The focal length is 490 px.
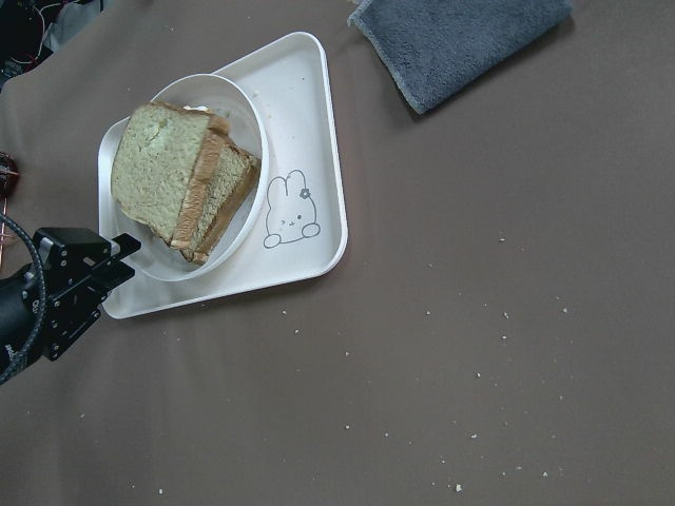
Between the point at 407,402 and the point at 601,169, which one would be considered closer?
the point at 601,169

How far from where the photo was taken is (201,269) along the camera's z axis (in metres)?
0.460

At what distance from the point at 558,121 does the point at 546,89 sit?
0.083 ft

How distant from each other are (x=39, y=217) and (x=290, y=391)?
1.474ft

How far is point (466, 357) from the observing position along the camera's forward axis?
1.096ft

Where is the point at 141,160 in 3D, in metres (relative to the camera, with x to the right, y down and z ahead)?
(-0.180, -0.083, 0.447)

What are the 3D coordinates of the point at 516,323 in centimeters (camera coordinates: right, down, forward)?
(11.6, 4.7, 32.0)

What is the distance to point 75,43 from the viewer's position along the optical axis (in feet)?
2.111

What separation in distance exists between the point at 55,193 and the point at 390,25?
47.9cm

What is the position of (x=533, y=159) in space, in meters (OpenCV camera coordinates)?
(0.130, -0.062, 0.327)

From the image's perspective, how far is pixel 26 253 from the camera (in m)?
0.640

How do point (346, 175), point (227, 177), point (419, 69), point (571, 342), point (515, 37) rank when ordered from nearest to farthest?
1. point (571, 342)
2. point (515, 37)
3. point (419, 69)
4. point (346, 175)
5. point (227, 177)

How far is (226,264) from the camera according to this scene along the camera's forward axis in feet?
1.493

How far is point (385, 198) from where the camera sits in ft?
1.249

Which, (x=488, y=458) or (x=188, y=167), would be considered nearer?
(x=488, y=458)

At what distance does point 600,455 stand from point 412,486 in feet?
0.408

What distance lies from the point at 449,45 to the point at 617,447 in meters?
0.287

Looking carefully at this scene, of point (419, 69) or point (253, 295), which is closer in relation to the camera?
point (419, 69)

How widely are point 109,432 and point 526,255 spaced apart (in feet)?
1.486

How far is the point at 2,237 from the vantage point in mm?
670

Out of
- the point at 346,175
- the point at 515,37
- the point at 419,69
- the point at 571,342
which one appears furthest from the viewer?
the point at 346,175

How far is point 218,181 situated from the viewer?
0.427m

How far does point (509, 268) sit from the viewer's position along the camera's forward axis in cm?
32.6
